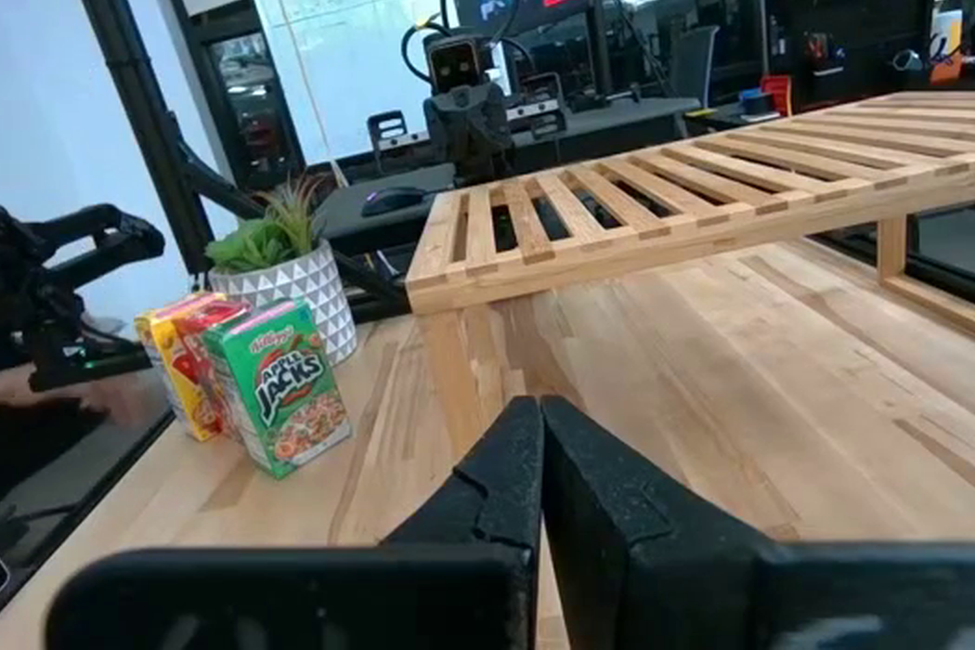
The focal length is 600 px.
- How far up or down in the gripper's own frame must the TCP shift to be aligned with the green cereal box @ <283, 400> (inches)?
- 6.5 inches down
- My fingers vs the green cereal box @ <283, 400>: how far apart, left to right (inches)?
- 6.6 inches to the left
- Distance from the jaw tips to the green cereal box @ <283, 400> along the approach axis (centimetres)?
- 31.3 centimetres
